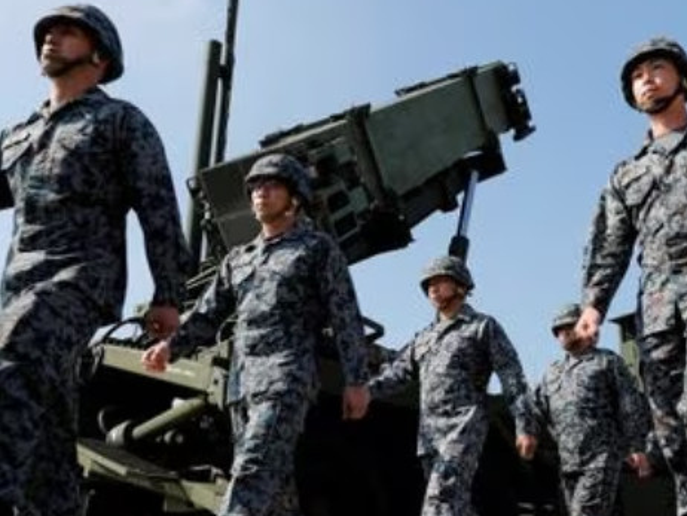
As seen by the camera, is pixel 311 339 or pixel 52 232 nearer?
pixel 52 232

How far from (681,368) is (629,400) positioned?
11.7ft

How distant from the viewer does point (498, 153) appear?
8.70 meters

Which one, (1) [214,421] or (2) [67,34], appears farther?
(1) [214,421]

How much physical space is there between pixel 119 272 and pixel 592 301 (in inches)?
65.4

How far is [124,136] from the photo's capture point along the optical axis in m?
3.57

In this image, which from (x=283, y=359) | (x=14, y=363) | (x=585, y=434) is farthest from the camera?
(x=585, y=434)

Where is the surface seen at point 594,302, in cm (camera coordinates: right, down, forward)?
(89, 16, 410)

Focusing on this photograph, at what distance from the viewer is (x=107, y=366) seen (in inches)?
264

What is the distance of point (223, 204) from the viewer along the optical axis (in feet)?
23.9

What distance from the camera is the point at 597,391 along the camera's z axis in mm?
7172

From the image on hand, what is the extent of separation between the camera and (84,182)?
11.6 ft

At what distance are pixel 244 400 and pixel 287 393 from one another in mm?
234

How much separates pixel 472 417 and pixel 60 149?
10.1 feet

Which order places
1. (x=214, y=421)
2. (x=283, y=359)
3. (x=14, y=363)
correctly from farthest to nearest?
(x=214, y=421), (x=283, y=359), (x=14, y=363)

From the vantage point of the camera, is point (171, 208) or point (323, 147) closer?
point (171, 208)

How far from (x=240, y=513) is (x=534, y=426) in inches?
94.2

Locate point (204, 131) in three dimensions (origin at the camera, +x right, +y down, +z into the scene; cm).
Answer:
(-101, -92, 849)

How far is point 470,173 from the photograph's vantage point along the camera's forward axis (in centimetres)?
866

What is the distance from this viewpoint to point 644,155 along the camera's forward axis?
4.05 metres

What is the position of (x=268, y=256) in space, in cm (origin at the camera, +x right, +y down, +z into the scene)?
(-31, -1, 475)

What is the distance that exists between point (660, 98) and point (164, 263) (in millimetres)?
1762

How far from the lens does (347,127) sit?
728cm
